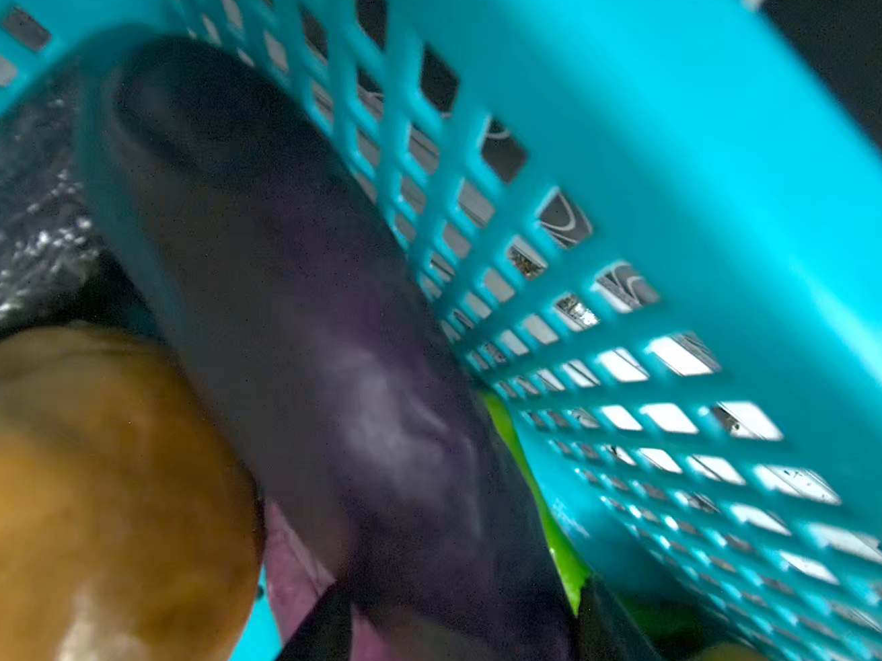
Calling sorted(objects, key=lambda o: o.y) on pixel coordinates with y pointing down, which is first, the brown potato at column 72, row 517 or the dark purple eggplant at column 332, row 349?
The dark purple eggplant
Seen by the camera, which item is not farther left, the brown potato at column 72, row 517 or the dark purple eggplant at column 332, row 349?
The dark purple eggplant
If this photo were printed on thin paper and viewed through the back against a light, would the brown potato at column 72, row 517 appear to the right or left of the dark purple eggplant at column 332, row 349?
Right
